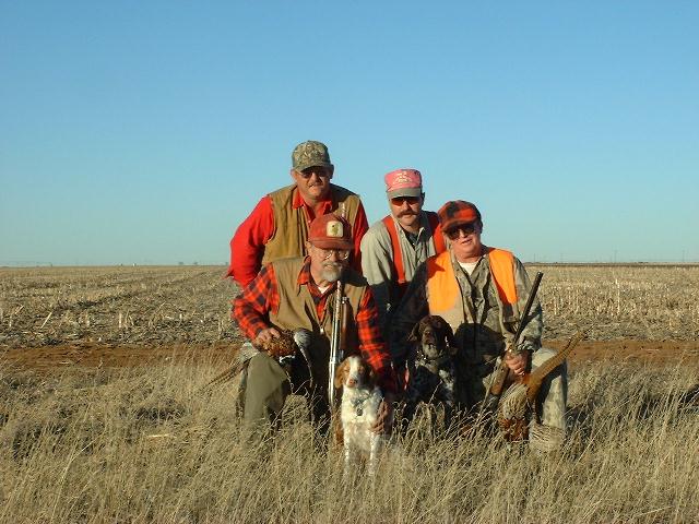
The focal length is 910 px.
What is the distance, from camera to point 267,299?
5984mm

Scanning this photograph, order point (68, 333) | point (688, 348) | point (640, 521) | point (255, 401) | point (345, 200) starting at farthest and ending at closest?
point (68, 333)
point (688, 348)
point (345, 200)
point (255, 401)
point (640, 521)

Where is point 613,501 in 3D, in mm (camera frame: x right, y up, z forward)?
(1373, -1248, 4727)

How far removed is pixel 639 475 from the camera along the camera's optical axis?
5086 millimetres

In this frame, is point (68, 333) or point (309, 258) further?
point (68, 333)

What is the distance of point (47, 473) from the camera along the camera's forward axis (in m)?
4.78

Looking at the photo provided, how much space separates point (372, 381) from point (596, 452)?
1508mm

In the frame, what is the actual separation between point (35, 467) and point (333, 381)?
172 cm

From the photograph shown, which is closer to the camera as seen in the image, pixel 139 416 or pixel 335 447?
pixel 335 447

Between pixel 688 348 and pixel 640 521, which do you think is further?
pixel 688 348

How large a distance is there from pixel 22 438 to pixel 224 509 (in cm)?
212

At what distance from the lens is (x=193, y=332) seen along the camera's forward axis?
15695 millimetres

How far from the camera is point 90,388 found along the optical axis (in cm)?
841

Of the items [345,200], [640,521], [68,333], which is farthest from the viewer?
[68,333]

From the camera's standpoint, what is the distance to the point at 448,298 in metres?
6.23

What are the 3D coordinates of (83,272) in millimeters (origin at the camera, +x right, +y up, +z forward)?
(-22433, -875, 76562)

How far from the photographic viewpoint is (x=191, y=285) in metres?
41.4

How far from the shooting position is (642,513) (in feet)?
15.0

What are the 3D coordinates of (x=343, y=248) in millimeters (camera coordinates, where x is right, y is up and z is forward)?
(-38, 86, 5707)

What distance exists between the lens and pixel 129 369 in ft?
33.3

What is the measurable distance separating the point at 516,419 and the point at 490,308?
2.81ft

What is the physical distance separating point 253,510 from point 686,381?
5366mm

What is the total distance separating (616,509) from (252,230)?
3302 millimetres
